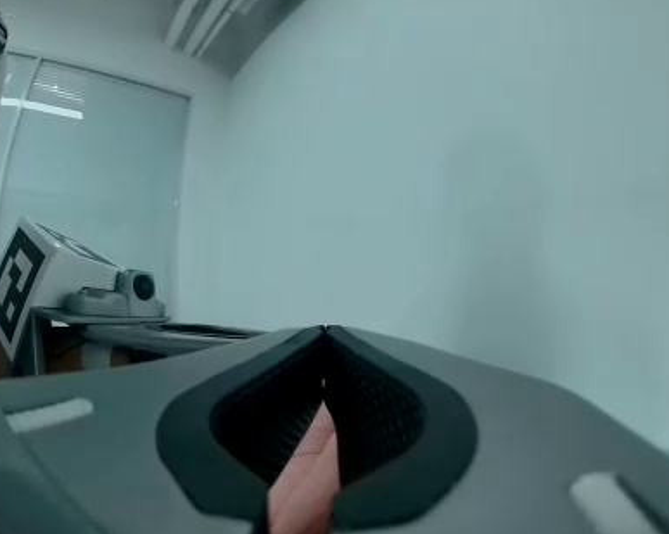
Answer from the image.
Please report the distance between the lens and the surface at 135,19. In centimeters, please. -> ~107.5 cm.
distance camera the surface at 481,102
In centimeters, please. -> ~53.7 cm.
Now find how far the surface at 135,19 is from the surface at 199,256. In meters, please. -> ~1.902 m.
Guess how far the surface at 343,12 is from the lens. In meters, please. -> ~0.810 m.
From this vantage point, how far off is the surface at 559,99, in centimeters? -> ~40.7 cm.
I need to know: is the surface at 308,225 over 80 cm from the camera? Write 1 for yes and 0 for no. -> 1
